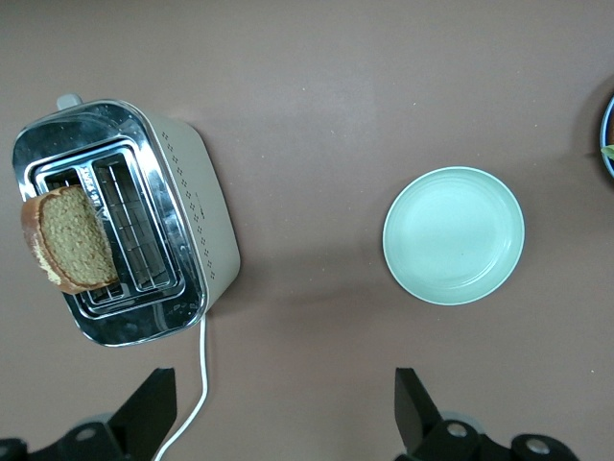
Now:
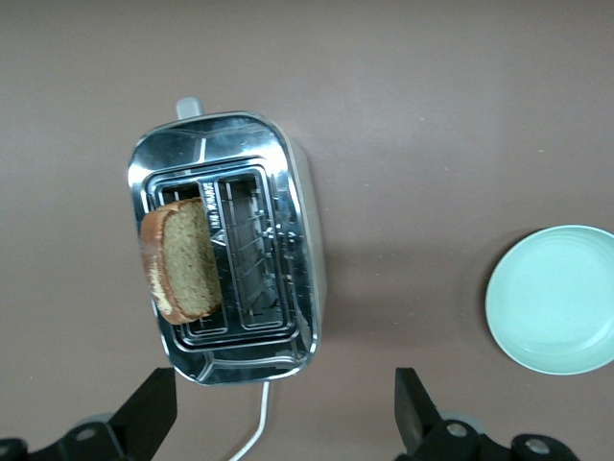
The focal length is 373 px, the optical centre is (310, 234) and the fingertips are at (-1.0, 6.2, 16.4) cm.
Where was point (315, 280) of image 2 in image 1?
[193, 240]
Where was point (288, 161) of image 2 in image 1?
[152, 138]
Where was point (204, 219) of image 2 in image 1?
[89, 200]
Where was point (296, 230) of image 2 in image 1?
[167, 198]
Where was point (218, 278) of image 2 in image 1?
[110, 250]
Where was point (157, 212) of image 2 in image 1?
[38, 197]
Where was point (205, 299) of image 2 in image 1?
[103, 270]
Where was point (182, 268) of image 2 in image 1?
[70, 244]
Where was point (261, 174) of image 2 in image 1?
[129, 153]
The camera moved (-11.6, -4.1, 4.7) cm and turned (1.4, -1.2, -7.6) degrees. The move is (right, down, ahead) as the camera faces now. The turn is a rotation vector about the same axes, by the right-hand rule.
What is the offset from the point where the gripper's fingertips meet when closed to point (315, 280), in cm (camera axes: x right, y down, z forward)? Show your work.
Match in image 1: (193, 240)
Lens distortion: small
With the camera's turn undone = (193, 240) rotated by (-1.4, 1.2, 7.6) degrees = (201, 234)
Disparity in x = 201 - 315 = -114 px
Pixels from centre = 201 - 310 = -109 px
Depth = (focal length * move right - pixels from centre * move ahead) / disparity = (373 * (-11.6) - (-109) * 4.7) / (-114) = (-4326.8 - (-512.3)) / (-114) = -3814.5 / (-114) = 33.5 cm
Right of the camera = (x - centre x) * depth / focal length = (315 - 310) * 33.5 / 373 = 0.4 cm
Down from the camera = (y - centre y) * depth / focal length = (280 - 234) * 33.5 / 373 = 4.1 cm
Offset = (right, down, depth) - fingertips = (0.4, 4.1, 33.5) - (-1.0, 6.2, 16.4) = (1.4, -2.1, 17.1) cm
Between the fingers? no
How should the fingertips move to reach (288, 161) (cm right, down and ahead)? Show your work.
Match in image 1: (152, 138)
Lens distortion: small
With the camera's turn undone = (152, 138) rotated by (-1.4, 1.2, 7.6) degrees = (175, 129)
Disparity in x = 175 - 288 = -113 px
Pixels from centre = 175 - 310 = -135 px
Depth = (focal length * move right - pixels from centre * move ahead) / disparity = (373 * (-11.6) - (-135) * 4.7) / (-113) = (-4326.8 - (-634.5)) / (-113) = -3692.3 / (-113) = 32.7 cm
Right of the camera = (x - centre x) * depth / focal length = (288 - 310) * 32.7 / 373 = -1.9 cm
Down from the camera = (y - centre y) * depth / focal length = (161 - 234) * 32.7 / 373 = -6.4 cm
Offset = (right, down, depth) - fingertips = (-1.9, -6.4, 32.7) - (-1.0, 6.2, 16.4) = (-0.9, -12.6, 16.3) cm
Between the fingers? no
